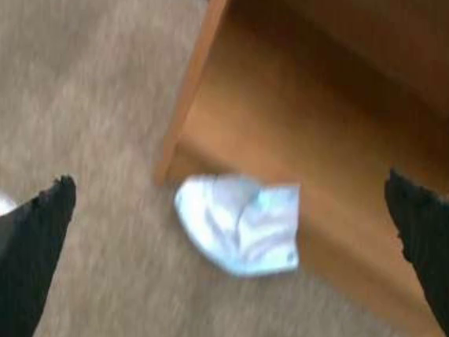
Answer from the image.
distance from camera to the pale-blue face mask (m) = 0.410
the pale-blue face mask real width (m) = 0.120
